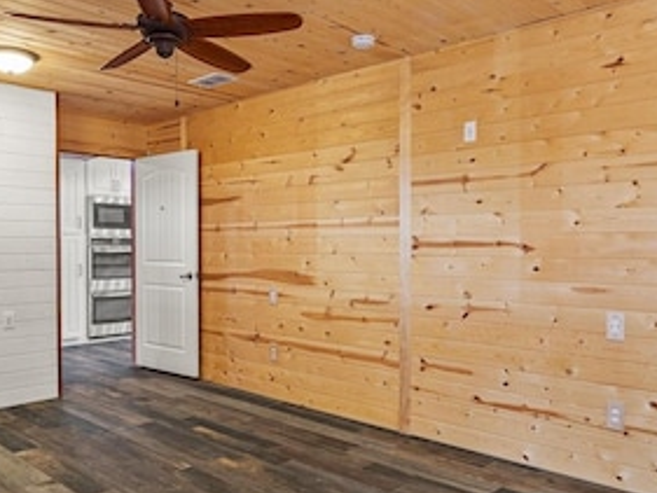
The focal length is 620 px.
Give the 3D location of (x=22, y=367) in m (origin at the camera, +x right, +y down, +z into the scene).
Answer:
(-2.43, 0.97, 4.90)

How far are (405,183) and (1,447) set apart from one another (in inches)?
121

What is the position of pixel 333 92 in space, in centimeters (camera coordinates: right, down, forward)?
(4, -115, 462)

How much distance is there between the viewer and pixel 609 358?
10.4ft

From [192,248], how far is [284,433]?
2.24m

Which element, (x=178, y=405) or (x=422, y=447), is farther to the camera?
(x=178, y=405)

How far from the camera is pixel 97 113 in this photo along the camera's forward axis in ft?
19.5

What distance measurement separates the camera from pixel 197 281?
5.70 metres

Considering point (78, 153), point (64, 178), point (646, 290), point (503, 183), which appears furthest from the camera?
point (64, 178)

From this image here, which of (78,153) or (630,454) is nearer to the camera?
(630,454)

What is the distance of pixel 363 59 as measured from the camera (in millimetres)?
4196

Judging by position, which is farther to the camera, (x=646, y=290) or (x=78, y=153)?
(x=78, y=153)

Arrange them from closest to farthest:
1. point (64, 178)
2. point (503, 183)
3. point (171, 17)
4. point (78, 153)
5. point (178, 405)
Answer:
point (171, 17), point (503, 183), point (178, 405), point (78, 153), point (64, 178)

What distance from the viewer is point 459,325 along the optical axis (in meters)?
3.82

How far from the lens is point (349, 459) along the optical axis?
361cm

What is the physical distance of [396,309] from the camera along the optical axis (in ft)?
13.8

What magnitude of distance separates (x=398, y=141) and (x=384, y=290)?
103 centimetres

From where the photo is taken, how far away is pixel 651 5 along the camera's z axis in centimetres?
309

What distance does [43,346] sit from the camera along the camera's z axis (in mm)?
5020

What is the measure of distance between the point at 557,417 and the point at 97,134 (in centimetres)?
491

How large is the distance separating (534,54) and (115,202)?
617 cm

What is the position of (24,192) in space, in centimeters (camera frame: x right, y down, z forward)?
(-244, -43, 495)

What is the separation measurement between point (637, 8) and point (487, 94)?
887 mm
